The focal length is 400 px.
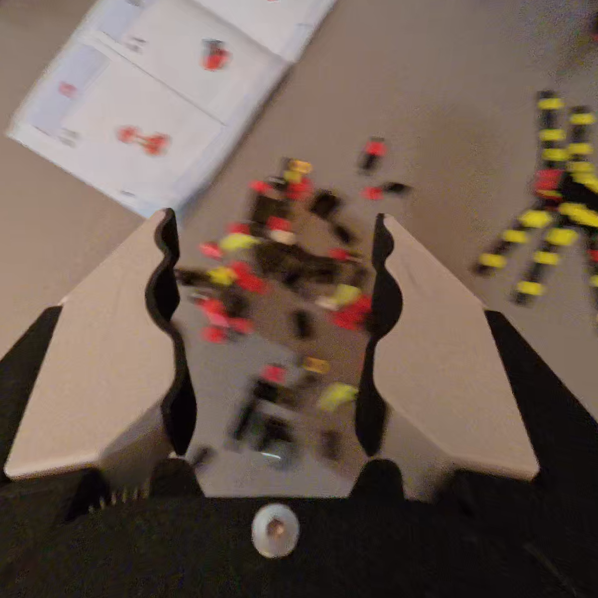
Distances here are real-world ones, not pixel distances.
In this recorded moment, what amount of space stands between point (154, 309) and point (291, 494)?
0.556 feet

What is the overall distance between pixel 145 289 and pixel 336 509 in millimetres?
64

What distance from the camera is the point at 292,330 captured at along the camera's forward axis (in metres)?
0.23

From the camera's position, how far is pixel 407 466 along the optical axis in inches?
2.91

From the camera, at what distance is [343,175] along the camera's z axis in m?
0.25

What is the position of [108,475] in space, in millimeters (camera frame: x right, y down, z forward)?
(-29, 26, 64)

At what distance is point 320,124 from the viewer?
0.811 feet

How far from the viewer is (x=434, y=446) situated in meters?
0.07

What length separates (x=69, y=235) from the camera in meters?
0.21

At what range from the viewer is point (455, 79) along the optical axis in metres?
0.27

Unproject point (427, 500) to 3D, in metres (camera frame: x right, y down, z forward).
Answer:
(0.021, 0.033, 0.074)

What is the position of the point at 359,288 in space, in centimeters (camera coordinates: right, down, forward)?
(3.4, -0.8, 24.1)

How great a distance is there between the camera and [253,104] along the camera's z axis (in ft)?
0.74

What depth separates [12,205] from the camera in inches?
8.00

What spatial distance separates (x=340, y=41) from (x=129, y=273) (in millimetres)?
239
